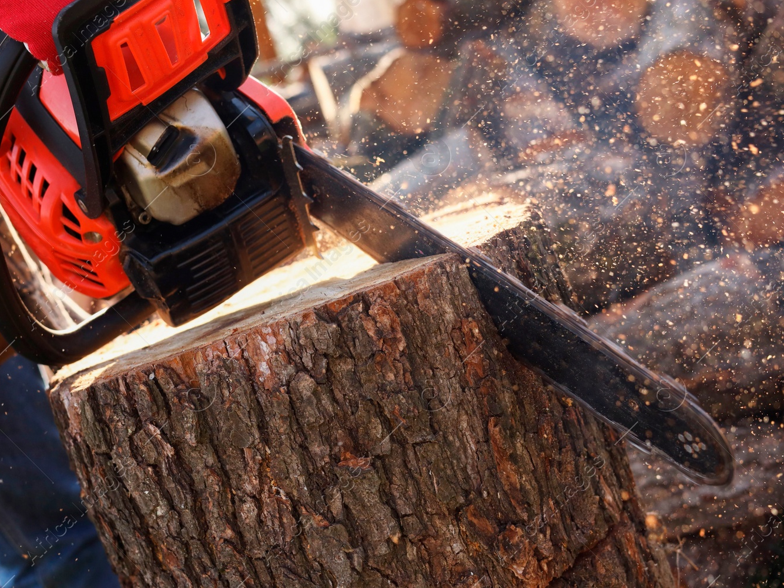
<question>Work out how far the cut log end @ [684, 98] is from the camera's viewpoint.</question>
<answer>Around 47.0 inches.</answer>
<question>The cut log end @ [684, 98]: how wide?</question>
<answer>Around 6.0 inches.</answer>
